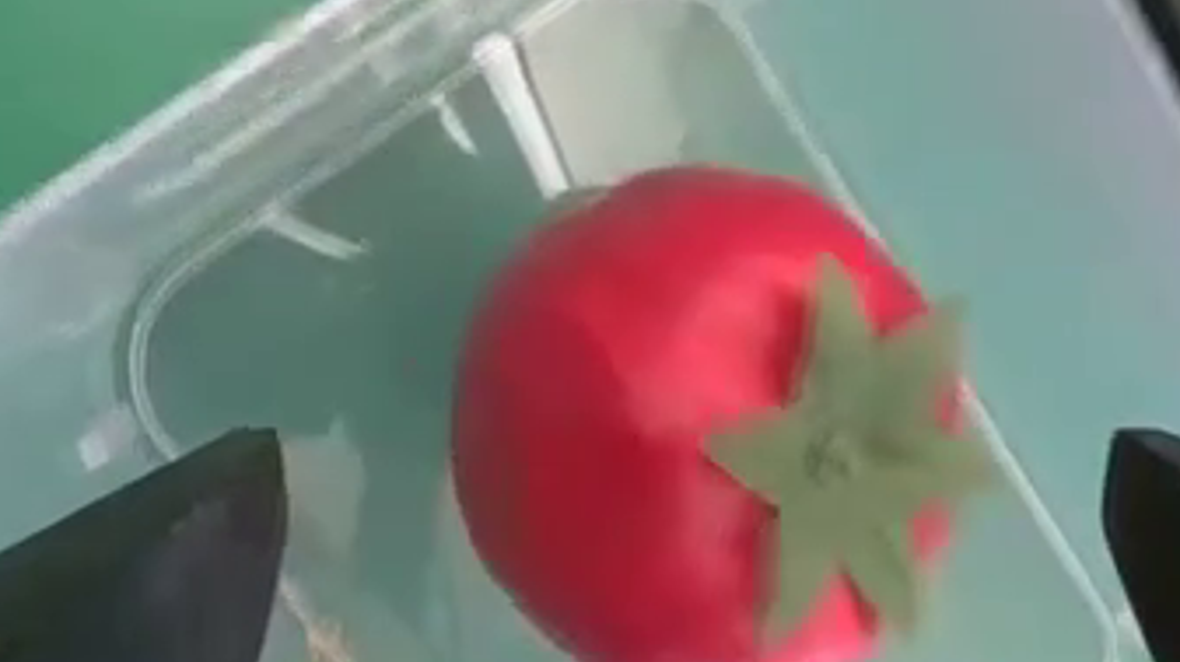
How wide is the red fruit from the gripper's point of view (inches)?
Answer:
2.3
